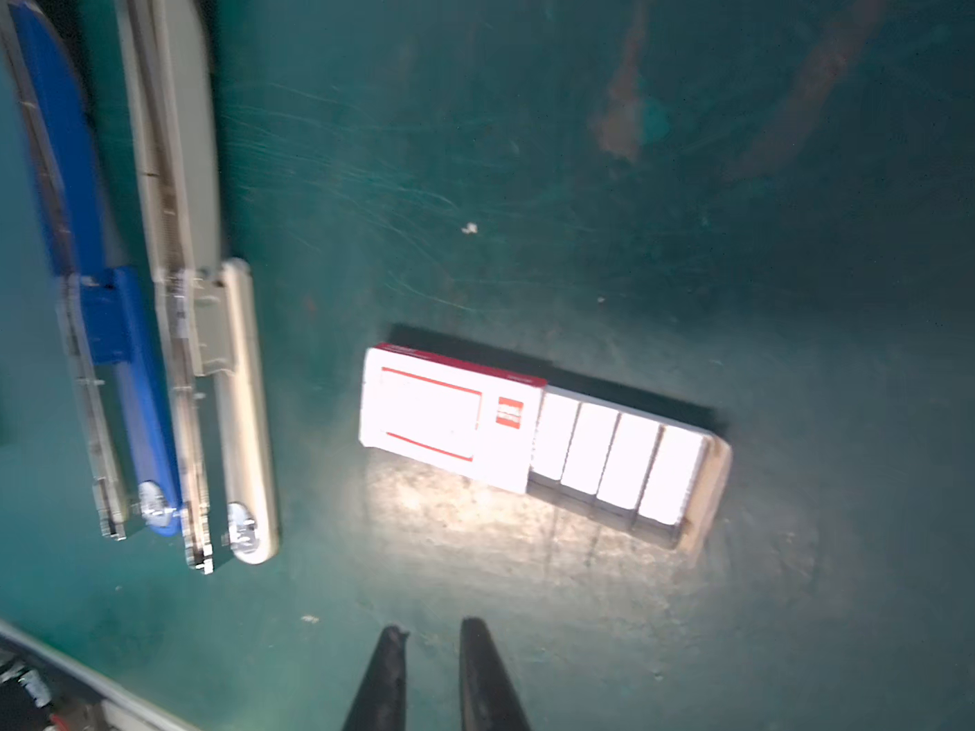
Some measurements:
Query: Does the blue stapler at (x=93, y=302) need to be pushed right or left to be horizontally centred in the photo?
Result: right
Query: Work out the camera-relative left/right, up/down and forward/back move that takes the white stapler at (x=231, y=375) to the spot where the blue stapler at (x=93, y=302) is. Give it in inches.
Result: 3.1 to the left, then 1.4 up, then 0.7 forward
